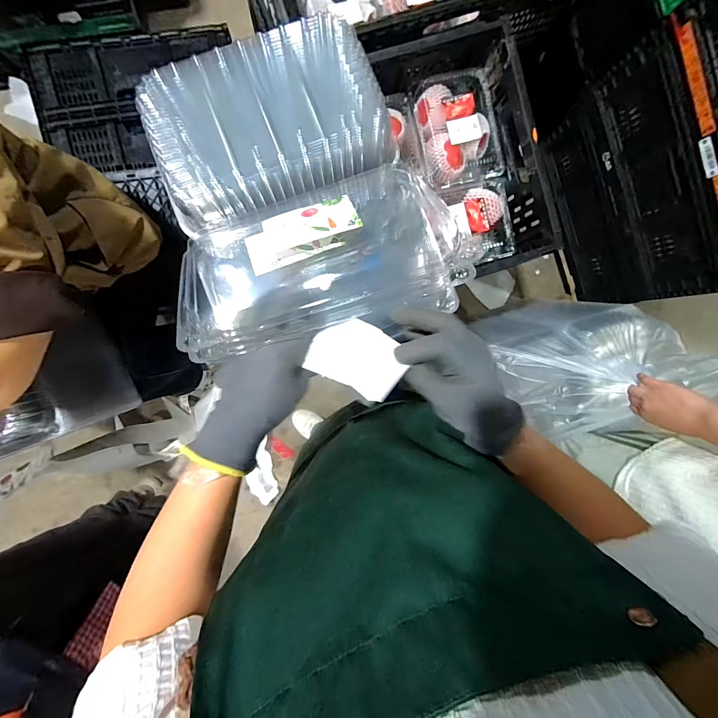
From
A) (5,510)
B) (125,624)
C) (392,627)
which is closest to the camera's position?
(392,627)

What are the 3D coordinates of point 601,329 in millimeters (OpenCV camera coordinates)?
(511, -63, 691)

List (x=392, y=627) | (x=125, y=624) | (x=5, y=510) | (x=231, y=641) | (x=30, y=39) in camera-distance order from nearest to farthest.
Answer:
(x=392, y=627) → (x=231, y=641) → (x=125, y=624) → (x=30, y=39) → (x=5, y=510)

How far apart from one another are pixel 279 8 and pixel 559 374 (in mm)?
798

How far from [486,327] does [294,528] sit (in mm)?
815

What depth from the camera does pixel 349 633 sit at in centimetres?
18.1

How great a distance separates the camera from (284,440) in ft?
4.29

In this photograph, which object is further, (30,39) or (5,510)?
(5,510)

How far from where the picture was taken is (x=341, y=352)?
0.31 meters

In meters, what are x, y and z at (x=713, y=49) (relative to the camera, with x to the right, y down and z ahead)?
(0.719, -0.628, 0.664)

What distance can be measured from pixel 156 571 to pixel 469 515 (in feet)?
0.81

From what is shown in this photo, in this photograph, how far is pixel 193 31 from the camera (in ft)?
3.34

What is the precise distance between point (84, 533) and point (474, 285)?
147.7 cm

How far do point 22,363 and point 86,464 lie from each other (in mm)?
950

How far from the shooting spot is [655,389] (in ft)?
1.75

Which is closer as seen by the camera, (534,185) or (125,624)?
(125,624)

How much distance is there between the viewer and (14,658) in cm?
52.4

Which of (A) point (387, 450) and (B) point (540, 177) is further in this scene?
(B) point (540, 177)

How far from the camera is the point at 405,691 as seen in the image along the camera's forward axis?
147 mm

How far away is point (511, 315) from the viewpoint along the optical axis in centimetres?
96.5

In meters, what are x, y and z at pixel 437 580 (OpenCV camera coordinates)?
(0.046, 0.129, 0.190)

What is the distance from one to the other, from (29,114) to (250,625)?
166.9cm

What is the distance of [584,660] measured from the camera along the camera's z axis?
15.4cm
